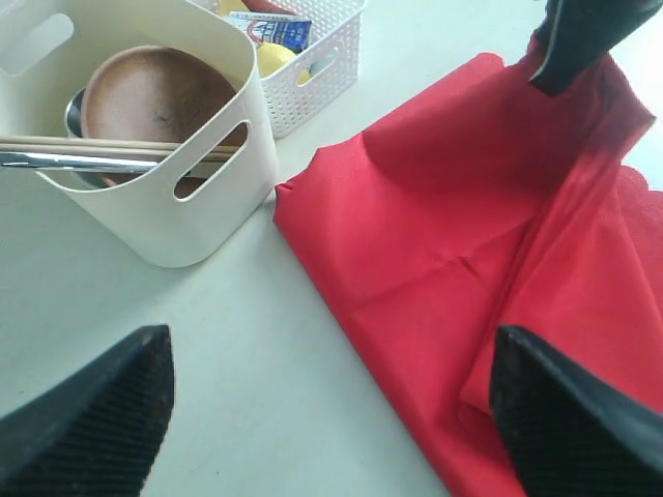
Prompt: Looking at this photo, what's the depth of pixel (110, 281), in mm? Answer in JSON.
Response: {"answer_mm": 457}

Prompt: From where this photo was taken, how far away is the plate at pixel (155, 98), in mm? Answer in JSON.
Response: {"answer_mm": 416}

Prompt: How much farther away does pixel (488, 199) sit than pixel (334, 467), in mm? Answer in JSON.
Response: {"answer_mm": 87}

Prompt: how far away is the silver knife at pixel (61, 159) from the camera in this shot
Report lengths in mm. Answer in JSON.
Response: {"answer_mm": 344}

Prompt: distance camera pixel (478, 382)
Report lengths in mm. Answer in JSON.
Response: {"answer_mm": 362}

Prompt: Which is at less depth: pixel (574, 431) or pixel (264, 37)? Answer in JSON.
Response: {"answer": "pixel (574, 431)"}

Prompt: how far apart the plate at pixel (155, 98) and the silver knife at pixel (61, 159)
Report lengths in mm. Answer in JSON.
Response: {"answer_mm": 100}

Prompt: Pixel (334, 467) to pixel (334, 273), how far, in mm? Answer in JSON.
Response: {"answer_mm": 139}

